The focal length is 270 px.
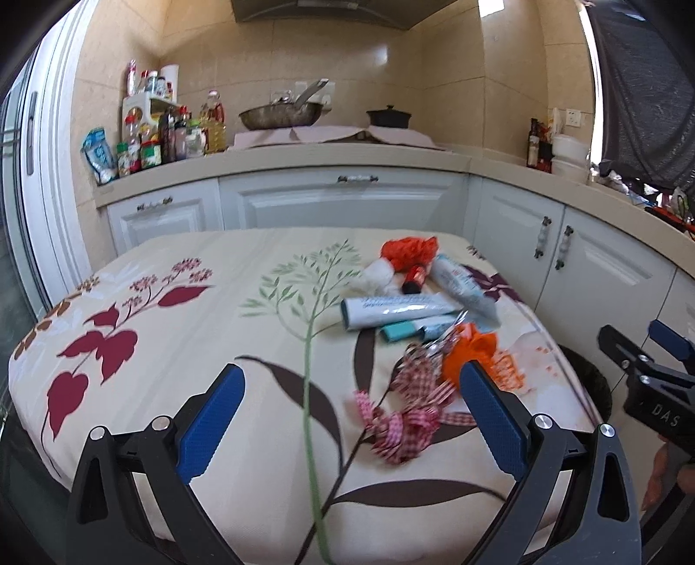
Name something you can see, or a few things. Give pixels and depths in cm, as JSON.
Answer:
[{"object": "checked ribbon", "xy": [404, 417], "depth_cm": 14.4}, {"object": "cloth-covered table", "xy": [174, 348], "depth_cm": 21.9}]

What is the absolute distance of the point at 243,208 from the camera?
683 mm

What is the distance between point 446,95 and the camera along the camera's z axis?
938 mm

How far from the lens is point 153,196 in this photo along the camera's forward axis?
560 millimetres

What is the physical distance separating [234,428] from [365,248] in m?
0.353

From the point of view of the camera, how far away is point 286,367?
8.34 inches

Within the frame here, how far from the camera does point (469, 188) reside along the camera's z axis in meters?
0.834

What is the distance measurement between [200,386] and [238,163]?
614mm

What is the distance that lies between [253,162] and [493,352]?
2.253ft

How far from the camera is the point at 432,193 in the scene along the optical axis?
2.685ft

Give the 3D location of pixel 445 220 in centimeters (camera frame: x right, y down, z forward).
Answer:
(33.1, -25.4, 88.1)

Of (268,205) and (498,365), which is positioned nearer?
(498,365)

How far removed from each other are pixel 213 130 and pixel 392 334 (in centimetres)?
100.1

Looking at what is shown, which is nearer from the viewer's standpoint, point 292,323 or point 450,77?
point 292,323

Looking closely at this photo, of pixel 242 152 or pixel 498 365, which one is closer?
pixel 498 365

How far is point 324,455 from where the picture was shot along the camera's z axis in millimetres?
146

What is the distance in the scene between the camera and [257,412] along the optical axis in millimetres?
171

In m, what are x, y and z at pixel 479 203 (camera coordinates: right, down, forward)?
(0.439, -0.303, 0.808)
